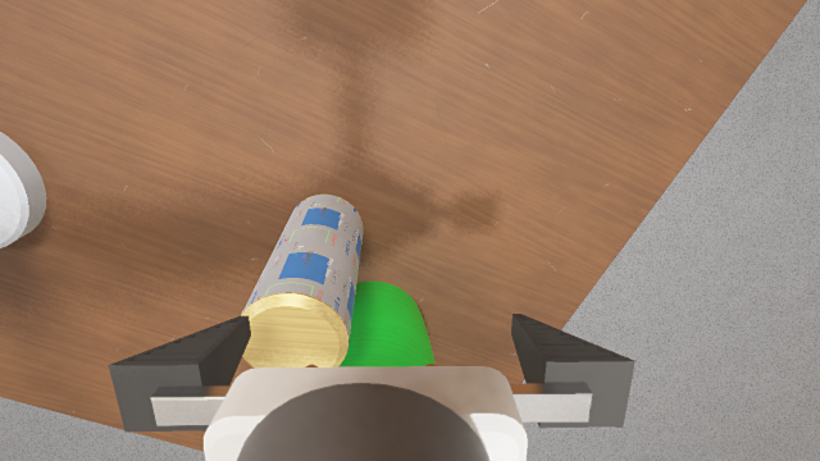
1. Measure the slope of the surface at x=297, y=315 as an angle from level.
roughly 0°
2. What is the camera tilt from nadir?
roughly 25°
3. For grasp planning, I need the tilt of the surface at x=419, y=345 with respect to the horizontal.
roughly 87°
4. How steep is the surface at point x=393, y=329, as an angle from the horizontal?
roughly 88°
